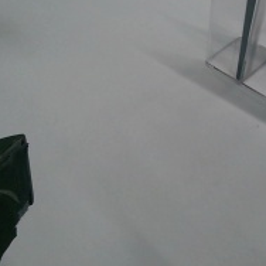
The scene depth at the pen @ (249, 19) is 22.0 centimeters.
From where the picture was taken, the surface at (254, 234) is about 19.1 centimeters away.
From the surface at (40, 88) to the pen @ (249, 19) it is 19.2 centimeters.
Of the surface at (10, 33) and the surface at (109, 129), the more distant from the viewpoint is the surface at (10, 33).
Relative to the camera, the surface at (94, 98) sits at a depth of 27.9 centimeters.
A string stretched from the surface at (94, 98) to the surface at (164, 92) would measure 6.4 centimeters.
The range from the camera to the surface at (164, 92) is 27.4 centimeters.
